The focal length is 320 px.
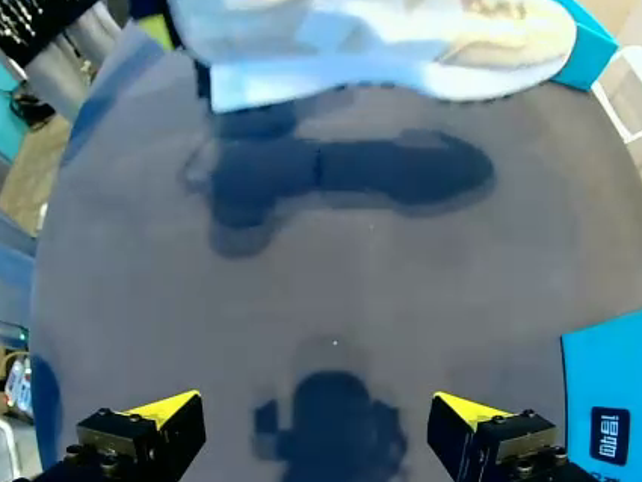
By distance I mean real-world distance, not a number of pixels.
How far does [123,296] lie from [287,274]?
18.2cm

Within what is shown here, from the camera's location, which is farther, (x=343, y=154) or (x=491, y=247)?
(x=343, y=154)

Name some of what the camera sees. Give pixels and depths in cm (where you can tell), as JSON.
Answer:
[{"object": "table", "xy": [327, 275], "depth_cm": 29.1}, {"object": "white shoe", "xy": [387, 2]}]

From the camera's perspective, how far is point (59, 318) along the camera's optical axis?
0.281 meters

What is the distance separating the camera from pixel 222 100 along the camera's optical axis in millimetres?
192

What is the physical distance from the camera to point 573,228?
0.995 feet

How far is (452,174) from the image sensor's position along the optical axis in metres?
0.328

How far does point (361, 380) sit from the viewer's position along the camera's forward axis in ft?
0.838

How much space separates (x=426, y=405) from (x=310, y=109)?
34.7 cm

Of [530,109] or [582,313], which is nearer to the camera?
[582,313]

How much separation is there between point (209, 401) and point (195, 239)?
0.527 feet

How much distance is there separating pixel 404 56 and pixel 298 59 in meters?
0.061

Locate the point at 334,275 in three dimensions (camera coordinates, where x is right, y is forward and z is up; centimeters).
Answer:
(1.3, 29.0, -3.2)

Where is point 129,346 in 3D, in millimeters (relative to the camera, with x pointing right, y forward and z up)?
(-197, 269, -102)

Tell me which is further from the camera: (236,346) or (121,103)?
(121,103)

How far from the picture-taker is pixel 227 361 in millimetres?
264

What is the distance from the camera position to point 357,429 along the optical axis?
0.239 meters

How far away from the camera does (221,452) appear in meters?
0.232
